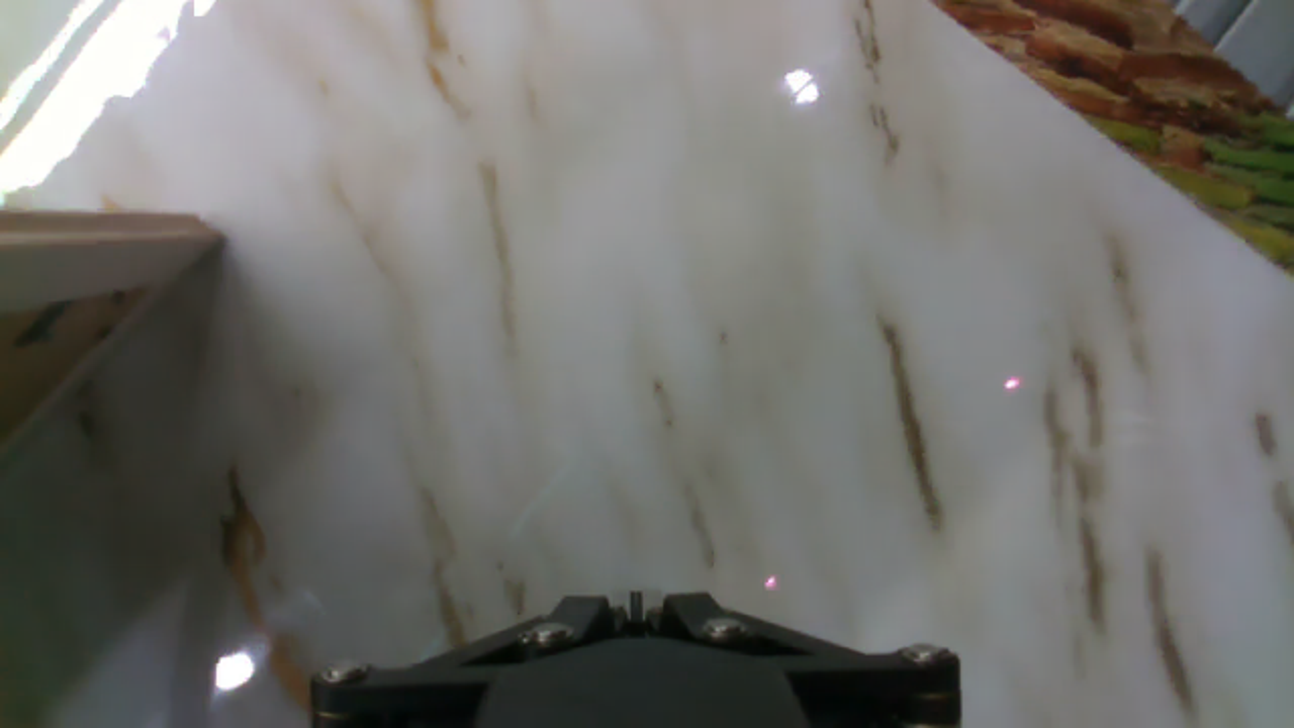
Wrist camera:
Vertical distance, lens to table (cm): 37.5
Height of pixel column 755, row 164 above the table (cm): 0.0
